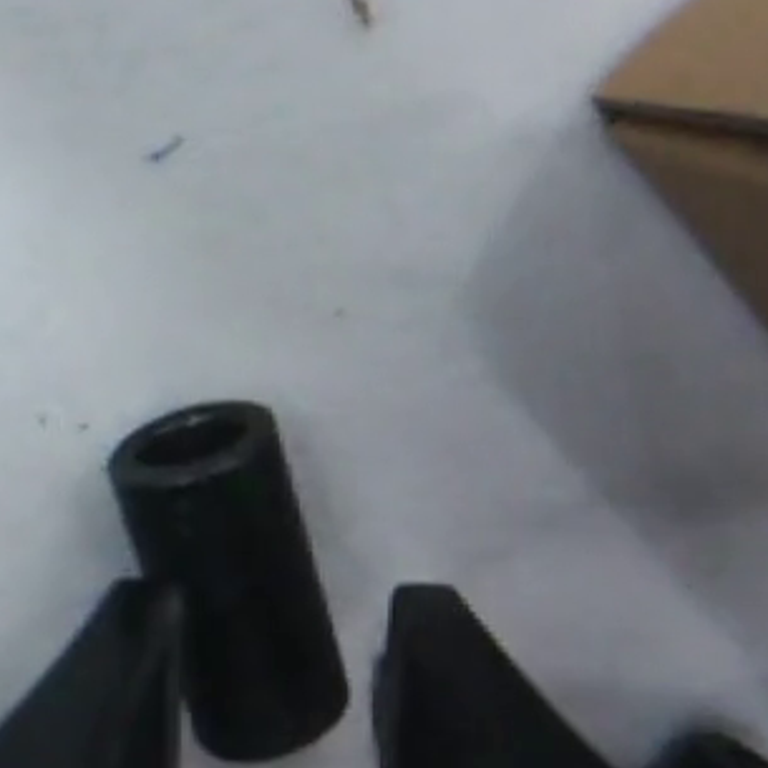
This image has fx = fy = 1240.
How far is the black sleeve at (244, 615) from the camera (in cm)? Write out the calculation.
True size ≈ 3.5 cm
Edge pixels: (181, 412), (287, 753)
Size in the image = √((287 - 181)² + (753 - 412)²) = 357 px
Depth = focal length × true size / size in the image = 1240 × 3.5 / 357 = 12.2 cm
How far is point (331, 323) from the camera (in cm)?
13.2
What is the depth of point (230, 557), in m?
0.114
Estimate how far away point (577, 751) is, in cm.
8.6
